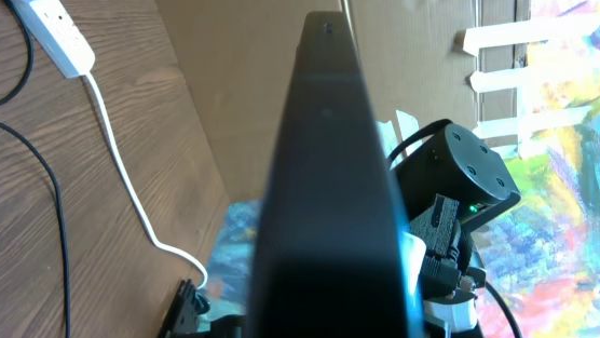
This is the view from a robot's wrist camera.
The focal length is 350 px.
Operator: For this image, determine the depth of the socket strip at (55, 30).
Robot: I'd estimate 451 mm.
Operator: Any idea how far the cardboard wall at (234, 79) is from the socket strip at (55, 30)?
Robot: Straight line: 480 mm.
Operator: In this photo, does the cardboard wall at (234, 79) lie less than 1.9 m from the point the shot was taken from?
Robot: yes
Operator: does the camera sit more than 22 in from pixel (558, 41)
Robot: yes
